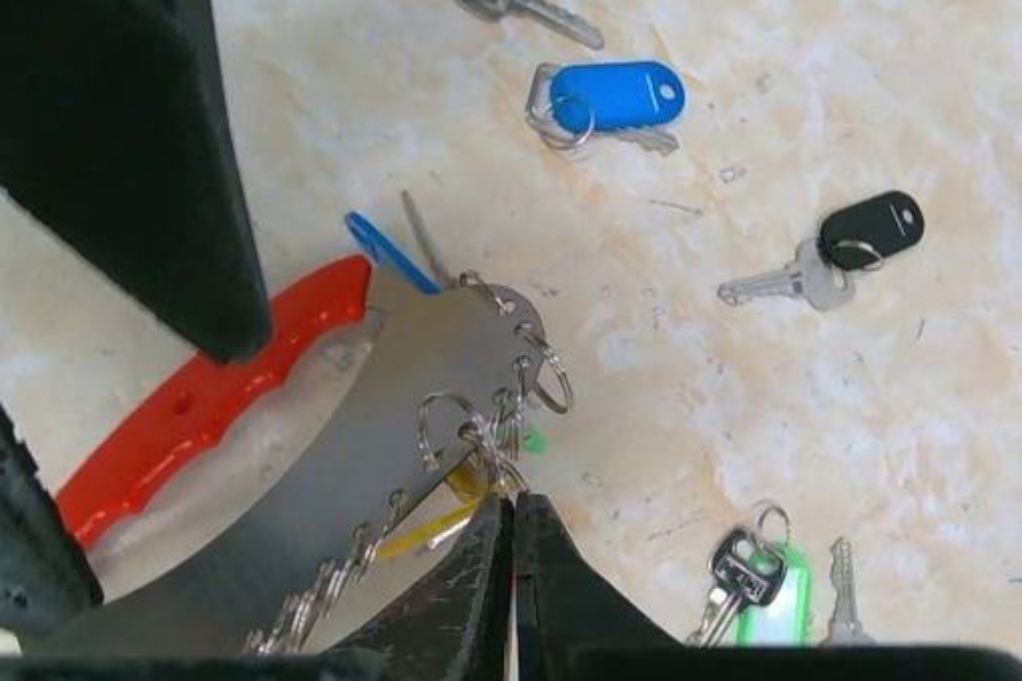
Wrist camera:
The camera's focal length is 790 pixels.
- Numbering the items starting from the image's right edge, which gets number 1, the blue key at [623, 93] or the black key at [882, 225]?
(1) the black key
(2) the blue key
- 1
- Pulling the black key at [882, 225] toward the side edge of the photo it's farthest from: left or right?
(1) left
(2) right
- 1
